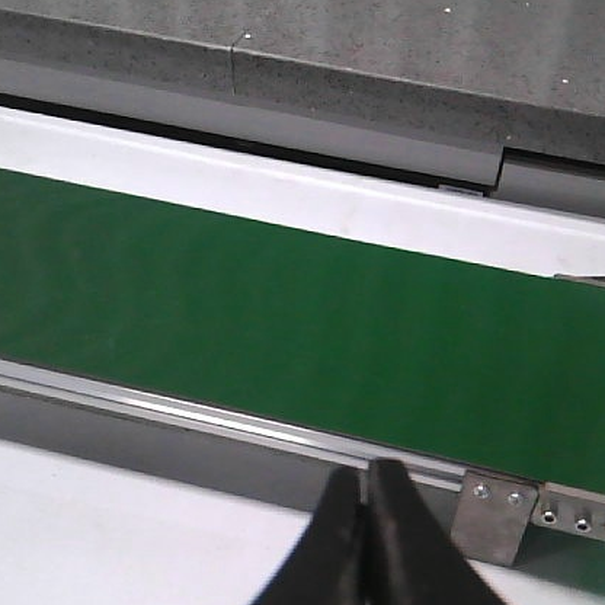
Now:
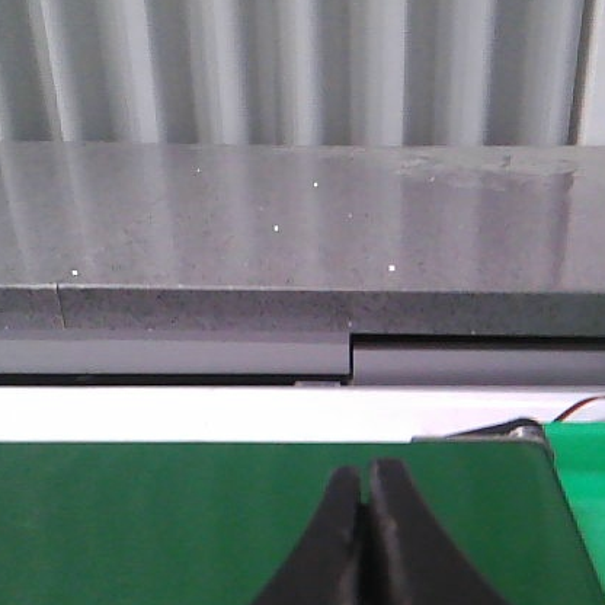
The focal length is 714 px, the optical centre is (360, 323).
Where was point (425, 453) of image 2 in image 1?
[566, 293]
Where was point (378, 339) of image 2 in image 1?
[532, 156]
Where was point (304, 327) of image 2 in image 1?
[462, 133]
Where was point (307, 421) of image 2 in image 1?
[447, 226]
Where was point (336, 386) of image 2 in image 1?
[479, 196]
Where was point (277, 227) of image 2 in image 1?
[448, 9]
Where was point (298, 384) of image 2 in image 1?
[442, 188]
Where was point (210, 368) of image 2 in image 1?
[360, 155]
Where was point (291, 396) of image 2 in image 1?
[434, 197]
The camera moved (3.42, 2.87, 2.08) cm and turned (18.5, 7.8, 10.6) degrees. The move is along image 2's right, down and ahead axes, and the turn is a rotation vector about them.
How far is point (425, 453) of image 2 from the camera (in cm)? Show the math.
Same point in image 1: (566, 293)
Lens distortion: small
Without the rotation = (566, 293) rotated by (-18.5, -7.8, -10.6) degrees = (481, 496)
Disparity in x = 481 − 425 = 56 px
Pixels from centre = 481 − 360 = 121 px
Depth = (focal length × move right − pixels from centre × move ahead) ÷ disparity = (714 × 3.42 − 121 × 2.08) ÷ 56 = (2441.88 − 251.68) ÷ 56 = 2190.2 ÷ 56 = 39.1 cm
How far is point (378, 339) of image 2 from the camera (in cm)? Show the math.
Same point in image 1: (532, 156)
Lens distortion: small
Without the rotation = (532, 156) rotated by (-18.5, -7.8, -10.6) degrees = (417, 371)
Disparity in x = 417 − 378 = 39 px
Pixels from centre = 417 − 360 = 57 px
Depth = (focal length × move right − pixels from centre × move ahead) ÷ disparity = (714 × 3.42 − 57 × 2.08) ÷ 39 = (2441.88 − 118.56) ÷ 39 = 2323.32 ÷ 39 = 59.6 cm
